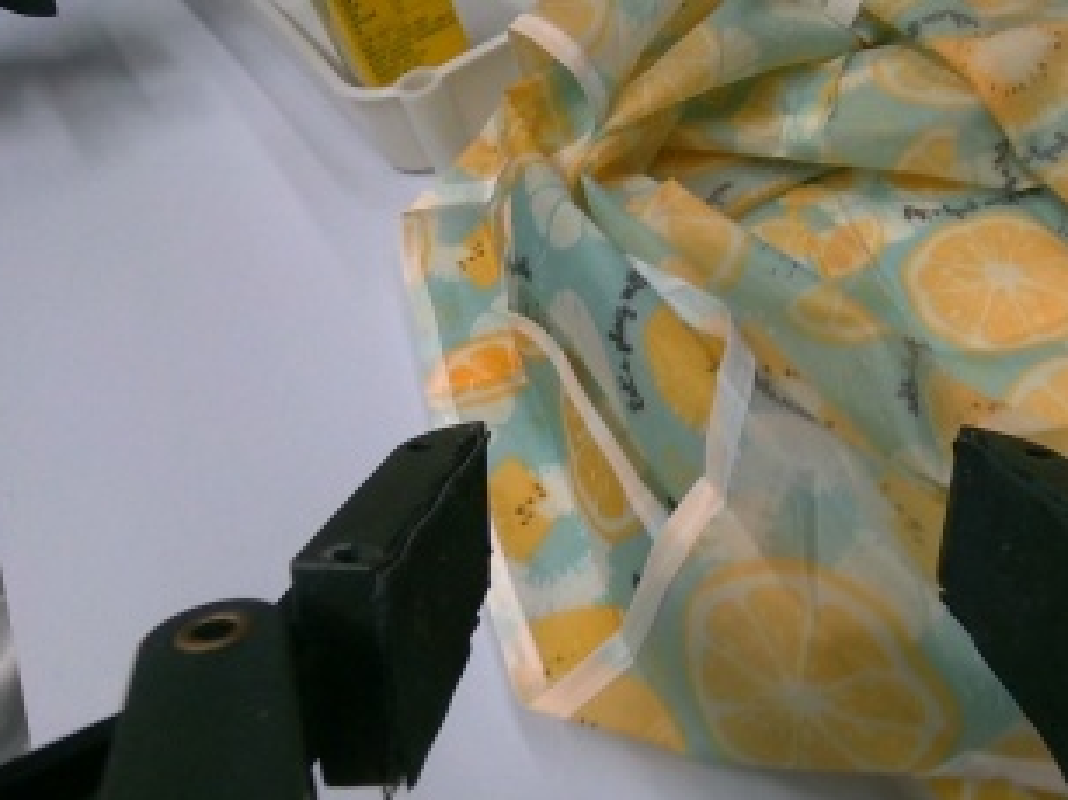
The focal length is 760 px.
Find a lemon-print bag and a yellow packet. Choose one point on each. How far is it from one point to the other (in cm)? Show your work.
Lemon-print bag: pixel (808, 234), depth: about 23.3 cm
Yellow packet: pixel (394, 36), depth: about 27.9 cm
Gap across the image: about 16.6 cm
Depth gap = 27.9 - 23.3 = 4.6 cm
Straight-line distance = sqrt(gap across the image^2 + depth gap^2) = sqrt(16.6^2 + 4.6^2) = 17.2 cm
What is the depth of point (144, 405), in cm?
24.9
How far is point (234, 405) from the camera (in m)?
0.241
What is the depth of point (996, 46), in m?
0.219
